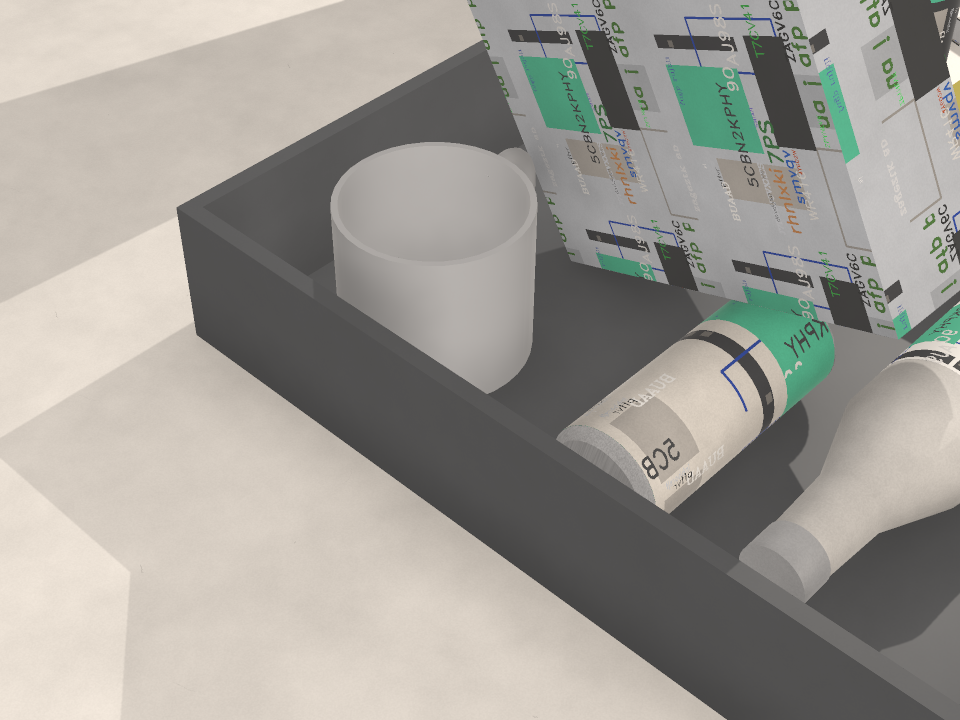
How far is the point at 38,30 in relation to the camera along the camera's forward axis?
0.937 metres

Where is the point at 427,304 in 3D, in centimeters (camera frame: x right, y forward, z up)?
(-2.2, 65.4, 2.3)

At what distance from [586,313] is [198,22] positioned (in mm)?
353

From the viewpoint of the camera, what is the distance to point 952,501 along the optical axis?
2.030 feet

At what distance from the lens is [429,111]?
2.525 feet

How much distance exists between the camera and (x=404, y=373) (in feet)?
2.017

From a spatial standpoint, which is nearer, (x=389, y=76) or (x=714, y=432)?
(x=714, y=432)

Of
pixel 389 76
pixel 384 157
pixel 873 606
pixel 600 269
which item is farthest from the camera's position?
pixel 389 76

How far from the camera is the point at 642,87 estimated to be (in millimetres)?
636

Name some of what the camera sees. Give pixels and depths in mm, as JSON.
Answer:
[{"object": "mug", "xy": [443, 224], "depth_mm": 735}]

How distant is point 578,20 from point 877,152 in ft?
0.479

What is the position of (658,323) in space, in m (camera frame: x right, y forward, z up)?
(0.085, 0.736, 0.017)

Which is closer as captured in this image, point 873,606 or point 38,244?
point 873,606

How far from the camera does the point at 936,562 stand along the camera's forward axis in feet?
2.059

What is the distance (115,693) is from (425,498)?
0.493 ft

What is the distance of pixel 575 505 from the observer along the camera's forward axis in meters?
0.575

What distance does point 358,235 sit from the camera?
71.4 cm

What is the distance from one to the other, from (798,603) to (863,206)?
0.151 meters
